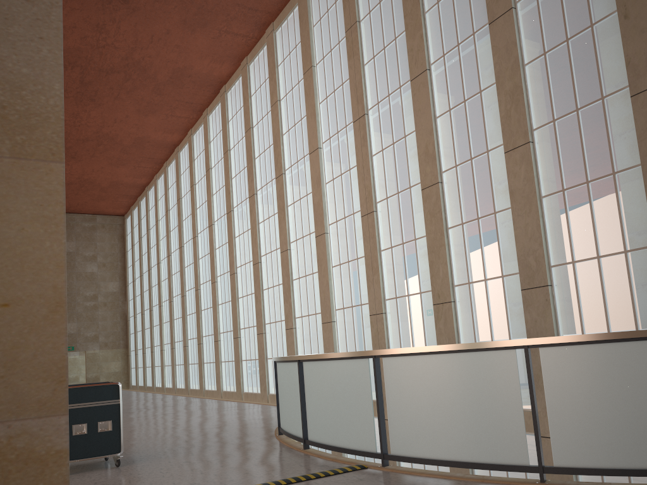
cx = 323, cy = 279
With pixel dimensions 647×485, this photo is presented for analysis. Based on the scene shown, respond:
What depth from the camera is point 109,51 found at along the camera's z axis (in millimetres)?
27675

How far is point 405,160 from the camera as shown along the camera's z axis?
1784cm

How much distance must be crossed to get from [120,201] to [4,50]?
51248 mm

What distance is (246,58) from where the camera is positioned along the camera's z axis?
2909cm

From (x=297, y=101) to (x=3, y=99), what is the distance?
20883mm

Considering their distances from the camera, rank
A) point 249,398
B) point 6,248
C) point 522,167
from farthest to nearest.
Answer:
point 249,398 > point 522,167 > point 6,248

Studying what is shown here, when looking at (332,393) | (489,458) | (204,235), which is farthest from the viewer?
(204,235)

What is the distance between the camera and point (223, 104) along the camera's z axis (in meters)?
32.0

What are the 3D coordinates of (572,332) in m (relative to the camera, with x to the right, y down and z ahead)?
(5.62, 1.21, 12.64)

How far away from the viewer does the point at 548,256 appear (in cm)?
1315

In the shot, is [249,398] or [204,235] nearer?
[249,398]

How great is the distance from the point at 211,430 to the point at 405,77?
40.1 feet

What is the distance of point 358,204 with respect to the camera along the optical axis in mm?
20202

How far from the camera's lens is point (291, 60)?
979 inches

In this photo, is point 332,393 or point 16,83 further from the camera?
point 332,393

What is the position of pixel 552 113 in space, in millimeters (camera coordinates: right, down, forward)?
(5351, -3860, 13061)

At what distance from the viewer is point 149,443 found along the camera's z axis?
43.1ft

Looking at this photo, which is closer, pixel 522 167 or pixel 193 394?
pixel 522 167

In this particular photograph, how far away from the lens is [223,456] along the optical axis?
1047cm

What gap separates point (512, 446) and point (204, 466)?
5276 mm

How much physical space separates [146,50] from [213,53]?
10.8ft

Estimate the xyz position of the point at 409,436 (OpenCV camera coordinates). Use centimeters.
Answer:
(124, 228, 807)

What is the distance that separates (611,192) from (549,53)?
12.5ft
